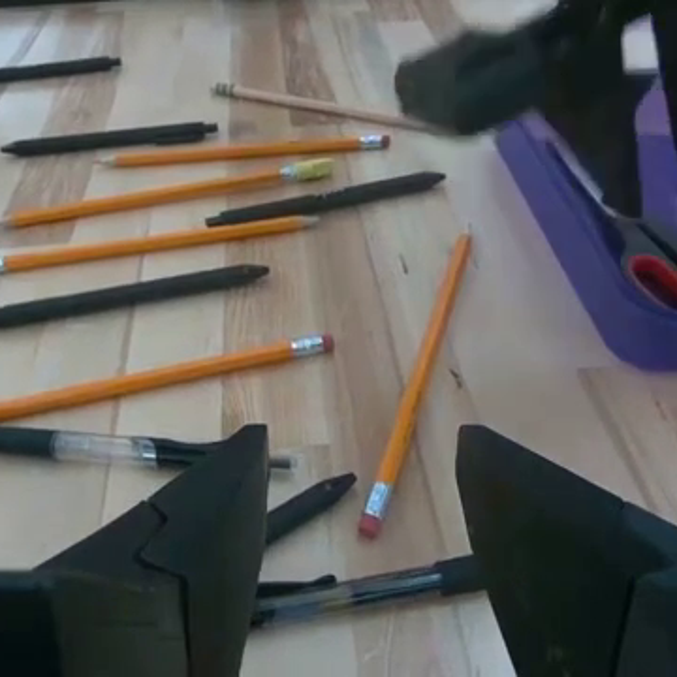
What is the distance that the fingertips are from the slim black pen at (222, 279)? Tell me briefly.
I'd put it at 208 millimetres.
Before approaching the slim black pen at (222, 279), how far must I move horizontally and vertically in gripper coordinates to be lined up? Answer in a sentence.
It's 53 millimetres to the left and 22 millimetres down in the gripper's frame.
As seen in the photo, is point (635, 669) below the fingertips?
Yes.
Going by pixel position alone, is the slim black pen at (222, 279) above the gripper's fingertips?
Yes.
